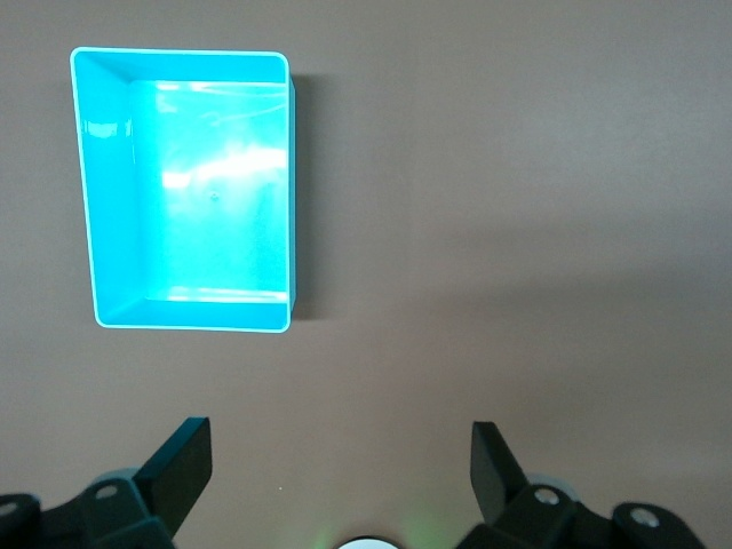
Question: In this picture, how far from the camera is pixel (302, 227)? (Unit: cm)
Answer: 61.8cm.

Question: distance pixel (578, 519) and pixel (302, 227)
(Unit: cm)
Answer: 55.1cm.

Question: What's the range from the camera to pixel (392, 127)? (Unit: cm)
Answer: 59.1cm.

Question: Which of the two, pixel (30, 89) or pixel (214, 472), is further from the camera?
Answer: Pixel (214, 472).

Question: What is the distance between the camera and pixel (599, 262)? (Unit: cm)
Answer: 62.9cm.

Question: Checking: how far is pixel (578, 519) from my camera right now? (Unit: cm)
Answer: 10.1cm.

